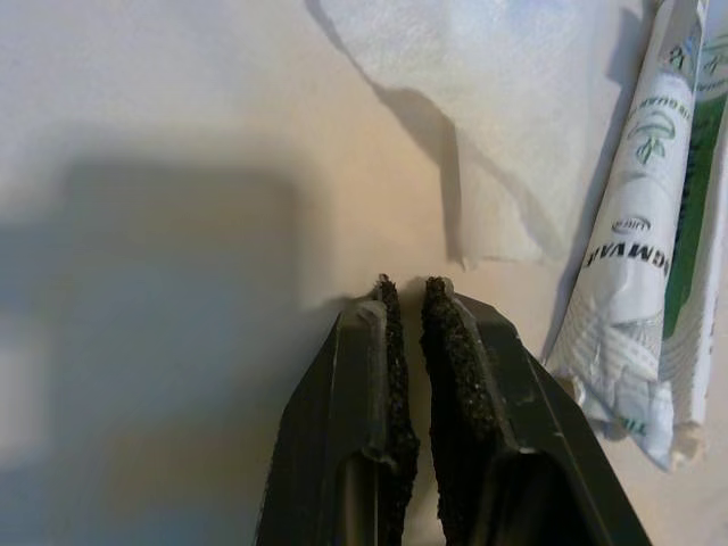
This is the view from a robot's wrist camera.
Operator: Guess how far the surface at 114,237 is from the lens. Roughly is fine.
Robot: Roughly 8 centimeters
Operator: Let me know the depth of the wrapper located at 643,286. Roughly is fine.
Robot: Roughly 10 centimeters
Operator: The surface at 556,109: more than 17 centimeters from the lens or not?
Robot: No
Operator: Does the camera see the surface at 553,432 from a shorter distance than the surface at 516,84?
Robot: Yes
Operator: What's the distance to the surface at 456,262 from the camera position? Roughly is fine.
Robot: Roughly 11 centimeters
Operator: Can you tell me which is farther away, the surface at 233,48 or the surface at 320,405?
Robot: The surface at 233,48
